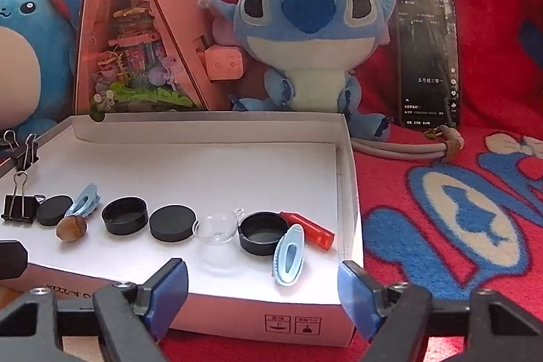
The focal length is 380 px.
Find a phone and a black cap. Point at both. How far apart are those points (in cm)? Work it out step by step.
Phone: pixel (425, 17), depth ≈ 38.8 cm
Black cap: pixel (172, 223), depth ≈ 25.6 cm
Gap in the image plane ≈ 32.9 cm
Depth gap = 38.8 − 25.6 = 13.2 cm
Distance = √(gap in the image plane² + depth gap²) = √(32.9² + 13.2²) = 35.4 cm
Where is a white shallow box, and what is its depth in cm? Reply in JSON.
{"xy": [203, 161], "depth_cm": 34.5}
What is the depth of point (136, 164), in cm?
34.4
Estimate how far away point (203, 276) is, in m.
0.223
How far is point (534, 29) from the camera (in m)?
0.379
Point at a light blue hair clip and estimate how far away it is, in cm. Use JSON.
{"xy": [86, 202], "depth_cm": 27.1}
